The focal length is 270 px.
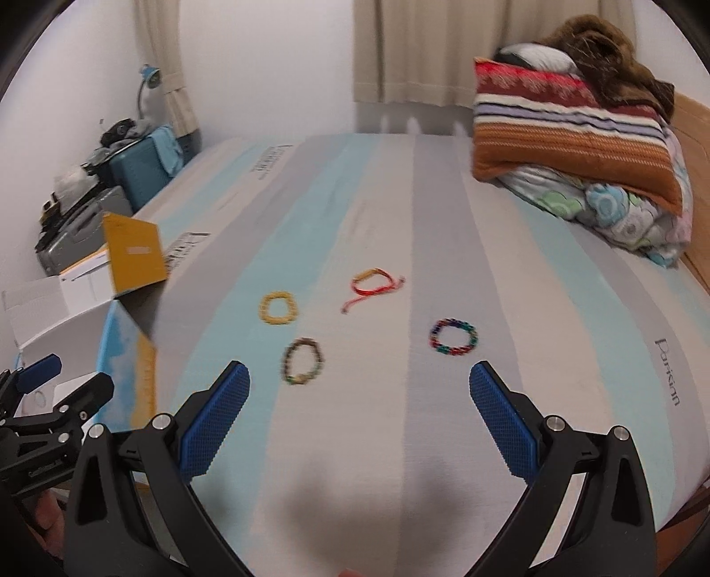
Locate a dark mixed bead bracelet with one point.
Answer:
(303, 360)

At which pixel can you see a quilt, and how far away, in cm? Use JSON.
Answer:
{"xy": [577, 147], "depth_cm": 45.9}

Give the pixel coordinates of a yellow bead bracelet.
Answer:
[278, 309]

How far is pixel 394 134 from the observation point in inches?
38.96

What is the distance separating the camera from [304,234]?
1.803 feet

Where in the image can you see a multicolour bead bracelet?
(454, 337)

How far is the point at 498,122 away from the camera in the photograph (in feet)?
1.94

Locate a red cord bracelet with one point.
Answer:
(373, 284)

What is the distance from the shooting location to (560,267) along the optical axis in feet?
1.49

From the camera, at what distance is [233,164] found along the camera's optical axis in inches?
35.44

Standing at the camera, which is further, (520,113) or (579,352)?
(520,113)

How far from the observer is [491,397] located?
0.296ft

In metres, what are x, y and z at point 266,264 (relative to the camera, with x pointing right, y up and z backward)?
(-0.178, 0.046, -0.482)

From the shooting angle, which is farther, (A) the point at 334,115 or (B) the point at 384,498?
(A) the point at 334,115

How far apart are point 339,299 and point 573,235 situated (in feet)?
2.02

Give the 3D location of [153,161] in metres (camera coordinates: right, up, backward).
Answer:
(-0.913, 0.559, -0.836)

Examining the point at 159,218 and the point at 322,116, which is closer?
the point at 159,218

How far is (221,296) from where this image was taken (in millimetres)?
422

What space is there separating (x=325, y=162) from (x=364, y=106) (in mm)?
385

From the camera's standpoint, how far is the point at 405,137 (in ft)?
3.13

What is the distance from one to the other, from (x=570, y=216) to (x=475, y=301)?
508mm

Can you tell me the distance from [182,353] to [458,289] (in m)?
0.44
